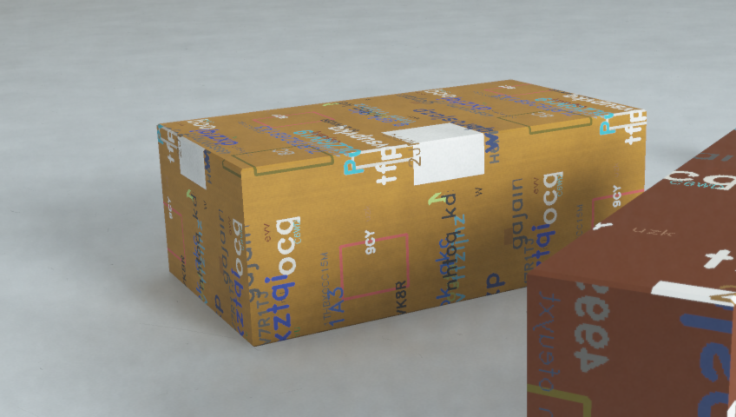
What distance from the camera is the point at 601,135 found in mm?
437

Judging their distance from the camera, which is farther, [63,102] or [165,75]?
[165,75]

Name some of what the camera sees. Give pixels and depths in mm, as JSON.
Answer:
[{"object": "box", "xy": [388, 200], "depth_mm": 400}]

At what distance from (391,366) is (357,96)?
0.498m

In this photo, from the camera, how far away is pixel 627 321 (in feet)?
0.660

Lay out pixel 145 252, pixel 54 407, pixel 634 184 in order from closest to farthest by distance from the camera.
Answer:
pixel 54 407
pixel 634 184
pixel 145 252

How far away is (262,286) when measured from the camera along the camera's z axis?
385 millimetres

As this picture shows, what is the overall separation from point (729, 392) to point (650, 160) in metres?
0.445

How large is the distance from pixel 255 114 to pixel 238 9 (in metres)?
1.078

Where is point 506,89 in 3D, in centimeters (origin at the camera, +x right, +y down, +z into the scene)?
(6.0, -5.1, 49.7)

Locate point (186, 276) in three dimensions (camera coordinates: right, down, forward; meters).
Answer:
(-0.071, 0.027, 0.448)

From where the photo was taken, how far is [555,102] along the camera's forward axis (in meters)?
0.466

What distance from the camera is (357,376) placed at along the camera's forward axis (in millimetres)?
363

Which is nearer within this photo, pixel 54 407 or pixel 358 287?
pixel 54 407

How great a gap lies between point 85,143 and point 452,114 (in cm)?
34.6

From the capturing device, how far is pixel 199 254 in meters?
0.428

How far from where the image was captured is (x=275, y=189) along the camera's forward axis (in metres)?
0.380

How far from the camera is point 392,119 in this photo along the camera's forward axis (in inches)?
17.45
